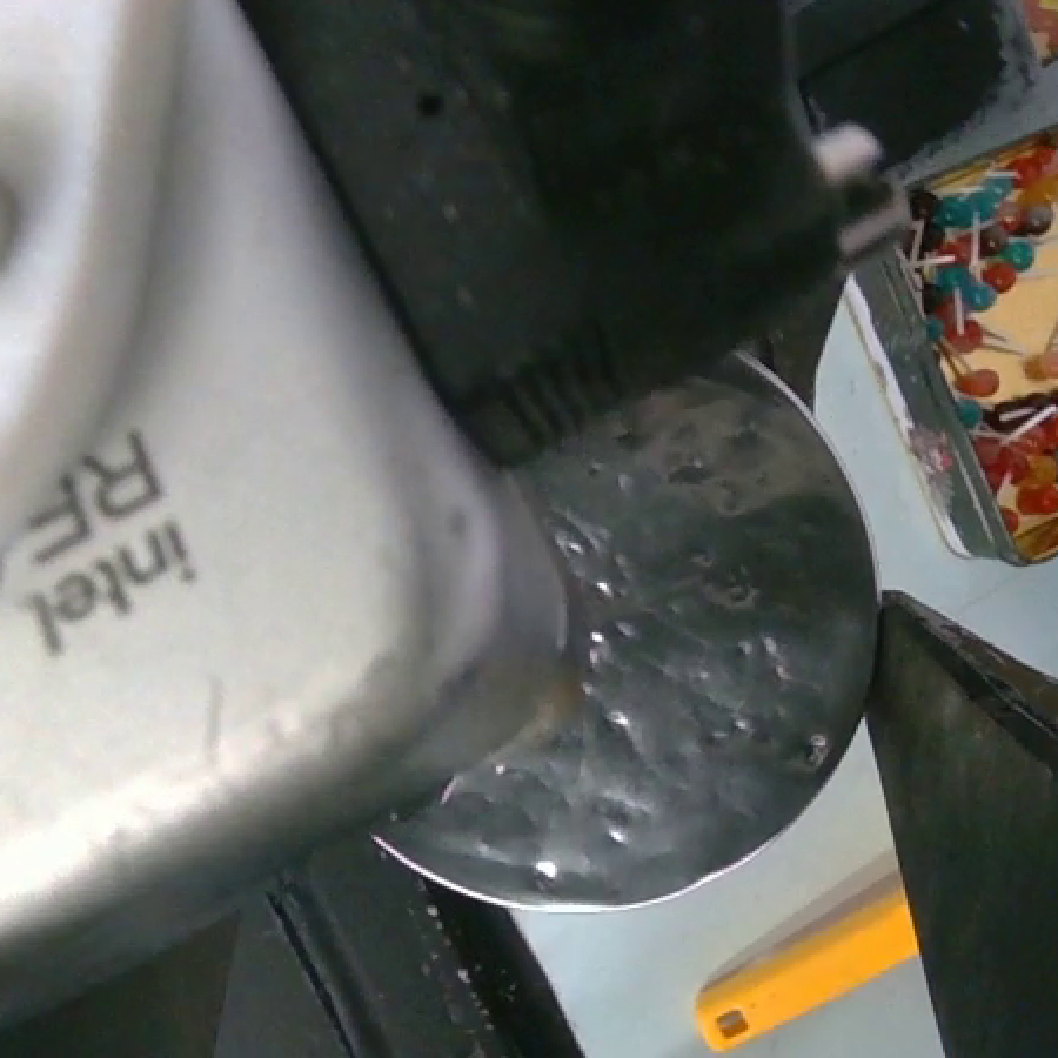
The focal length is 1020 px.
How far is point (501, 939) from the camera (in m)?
0.456
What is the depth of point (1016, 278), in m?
0.475
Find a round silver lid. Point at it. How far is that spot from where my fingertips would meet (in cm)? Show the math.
Where the fingertips would meet: pixel (569, 617), depth ≈ 14.9 cm
Round silver lid: pixel (694, 499), depth ≈ 13.6 cm
Forward = object depth - fingertip depth = 13.6 - 14.9 = -1.3 cm
Right of the fingertips ≈ 1.7 cm
Down from the fingertips ≈ -1.7 cm
Straight-line distance = sqrt(forward^2 + right^2 + down^2) = sqrt((-1.3)^2 + 1.7^2 + (-1.7)^2) = 2.7 cm
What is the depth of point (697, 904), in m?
0.466
